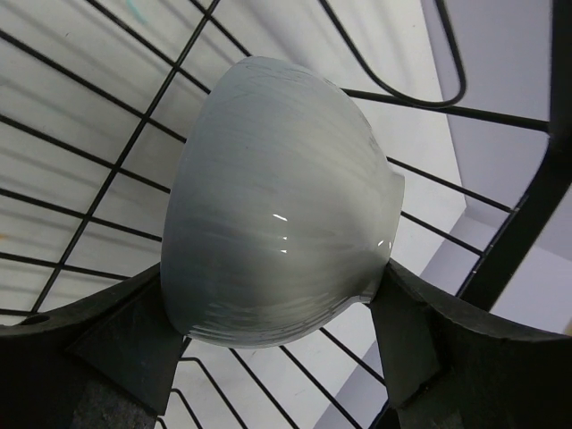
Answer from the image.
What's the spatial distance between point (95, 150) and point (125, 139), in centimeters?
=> Approx. 1.5 centimeters.
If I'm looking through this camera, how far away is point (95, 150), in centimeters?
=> Approx. 16.6 centimeters.
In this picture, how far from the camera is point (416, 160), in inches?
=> Approx. 15.2 inches.
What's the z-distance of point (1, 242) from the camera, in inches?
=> Approx. 6.2 inches.
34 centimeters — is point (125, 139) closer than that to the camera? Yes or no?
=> Yes.
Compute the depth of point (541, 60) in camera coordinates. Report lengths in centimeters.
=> Approx. 25.6 centimeters.
